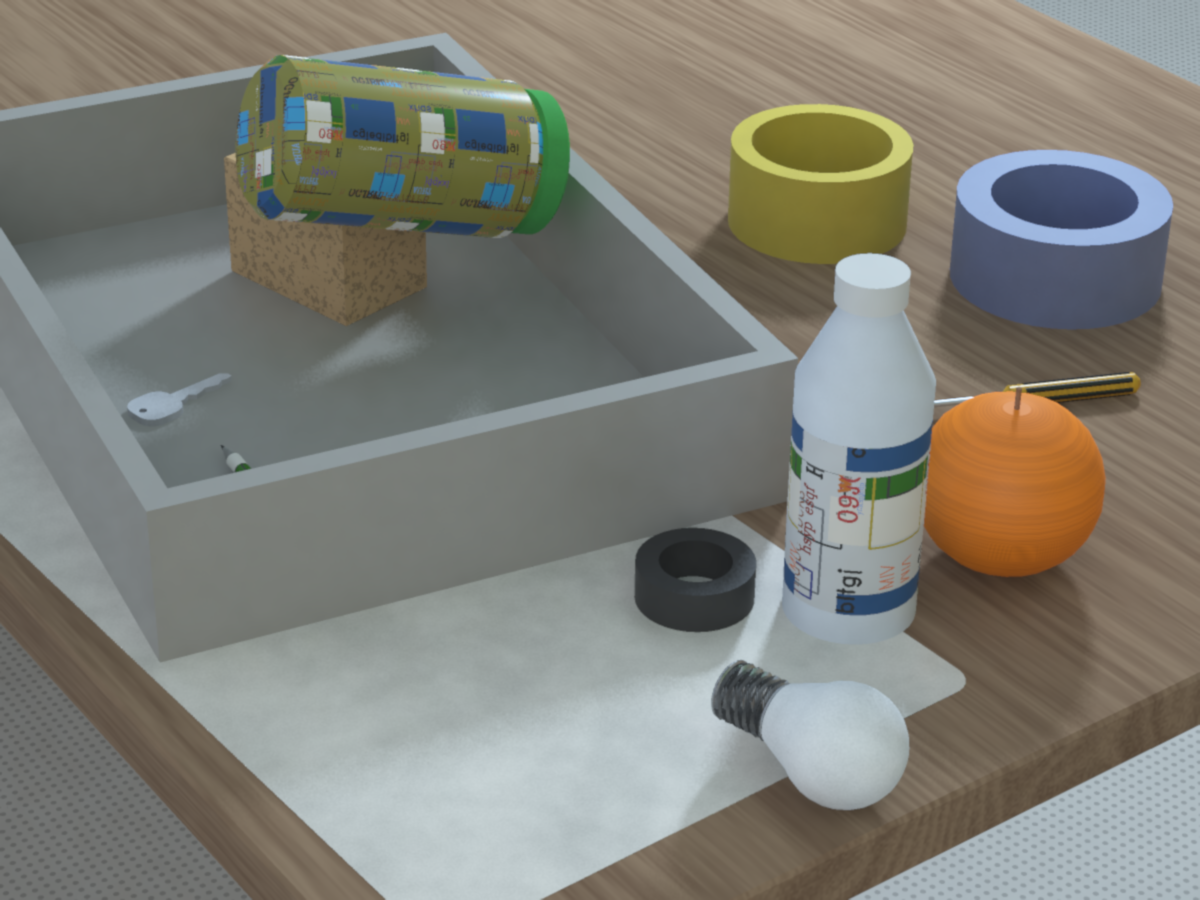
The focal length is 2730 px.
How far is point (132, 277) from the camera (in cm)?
142.0
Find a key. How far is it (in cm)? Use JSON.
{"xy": [172, 403], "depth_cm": 130.4}
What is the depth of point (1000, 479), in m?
1.153
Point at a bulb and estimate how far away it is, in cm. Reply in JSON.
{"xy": [819, 732], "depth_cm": 103.5}
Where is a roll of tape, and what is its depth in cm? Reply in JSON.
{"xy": [689, 597], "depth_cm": 115.2}
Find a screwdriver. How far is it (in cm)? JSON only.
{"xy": [1072, 388], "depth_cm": 132.3}
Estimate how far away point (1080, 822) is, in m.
2.179
